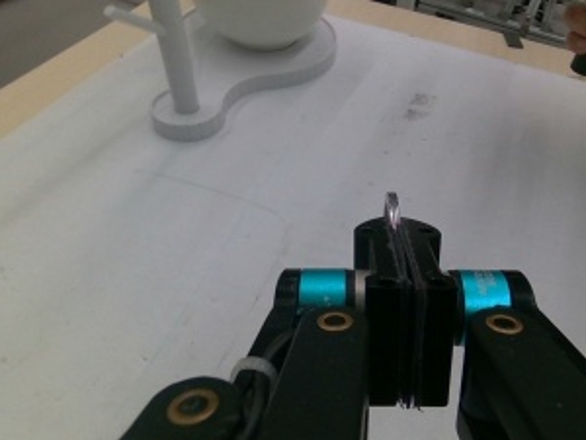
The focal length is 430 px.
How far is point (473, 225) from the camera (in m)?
0.321
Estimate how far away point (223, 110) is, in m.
0.363
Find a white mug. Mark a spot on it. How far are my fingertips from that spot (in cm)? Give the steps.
Where the fingertips would meet: at (387, 262), depth ~ 11.4 cm
White mug: at (264, 24), depth ~ 38.0 cm
Ahead = object depth - fingertip depth = 38.0 - 11.4 = 26.6 cm
Right of the fingertips ~ -8.8 cm
Down from the fingertips ~ -19.7 cm
Straight-line distance = sqrt(ahead**2 + right**2 + down**2) = sqrt(26.6**2 + (-8.8)**2 + (-19.7)**2) = 34.3 cm
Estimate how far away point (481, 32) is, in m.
0.561
